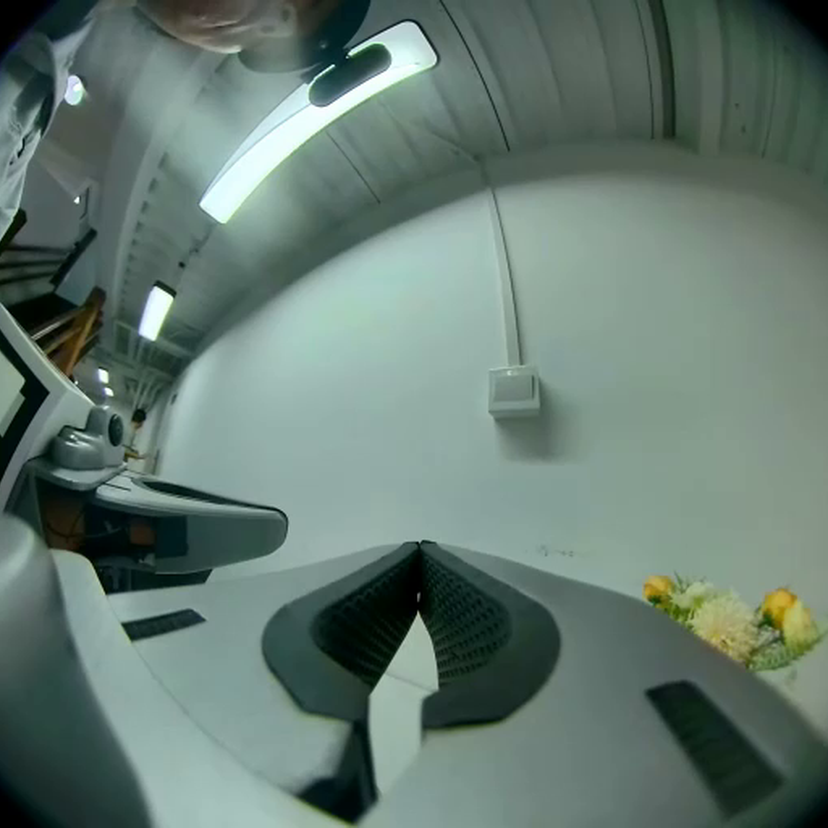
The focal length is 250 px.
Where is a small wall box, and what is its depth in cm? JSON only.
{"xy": [513, 395], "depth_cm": 39.5}
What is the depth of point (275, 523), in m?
0.10
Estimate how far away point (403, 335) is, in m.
0.62
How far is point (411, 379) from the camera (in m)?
0.56
